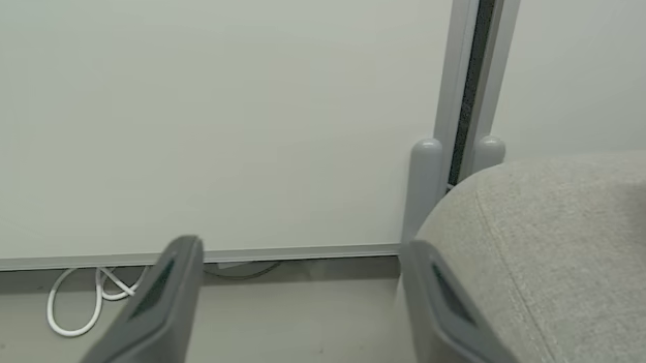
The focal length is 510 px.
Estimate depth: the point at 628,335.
As far as I can tell, the point at 628,335 is 213 millimetres from the camera.
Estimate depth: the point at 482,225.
As far as I can tell, the point at 482,225 is 326 millimetres from the camera.
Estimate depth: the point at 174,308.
As far as I can tell, the point at 174,308 is 84 millimetres from the camera.
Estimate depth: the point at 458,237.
As far as I can tell, the point at 458,237 is 337 millimetres from the camera.
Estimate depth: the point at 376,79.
As far as I can tell, the point at 376,79 is 608 millimetres from the camera.
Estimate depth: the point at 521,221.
As far as I can tell, the point at 521,221 is 308 millimetres from the camera.
